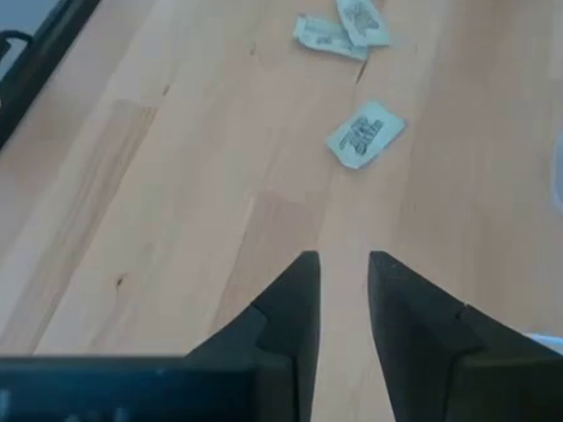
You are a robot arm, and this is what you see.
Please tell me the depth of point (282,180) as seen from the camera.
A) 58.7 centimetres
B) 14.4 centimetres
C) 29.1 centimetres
C
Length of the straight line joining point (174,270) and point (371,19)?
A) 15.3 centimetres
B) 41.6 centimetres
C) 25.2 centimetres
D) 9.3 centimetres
C
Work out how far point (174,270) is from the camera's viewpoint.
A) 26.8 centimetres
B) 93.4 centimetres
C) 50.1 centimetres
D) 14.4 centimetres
A
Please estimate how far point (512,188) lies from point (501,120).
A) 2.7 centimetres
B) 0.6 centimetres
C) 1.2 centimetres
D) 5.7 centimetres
D
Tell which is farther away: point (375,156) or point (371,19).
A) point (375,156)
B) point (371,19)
B
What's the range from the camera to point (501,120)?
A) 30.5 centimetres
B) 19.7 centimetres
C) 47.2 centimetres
A
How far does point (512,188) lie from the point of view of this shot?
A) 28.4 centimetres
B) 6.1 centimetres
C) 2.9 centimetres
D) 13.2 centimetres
A
